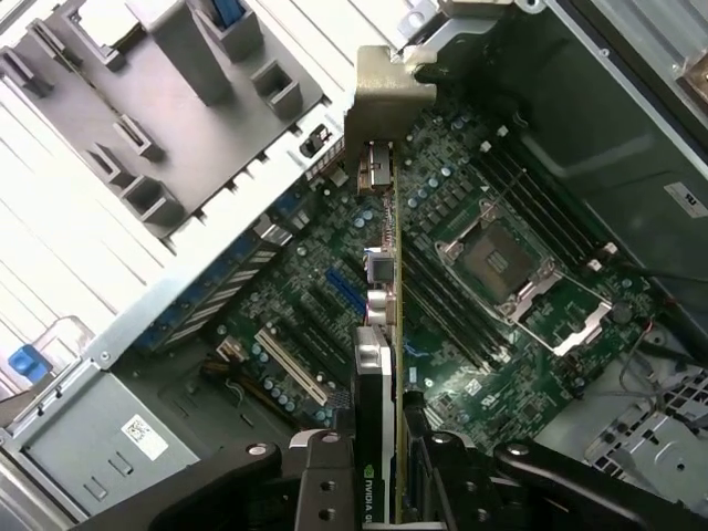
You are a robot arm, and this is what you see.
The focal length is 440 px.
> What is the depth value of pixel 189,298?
27.9 cm
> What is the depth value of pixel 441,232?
39.3 cm
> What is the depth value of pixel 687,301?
37.8 cm
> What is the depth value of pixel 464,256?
39.3 cm
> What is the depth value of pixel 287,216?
28.2 cm
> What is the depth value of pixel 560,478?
8.9 cm
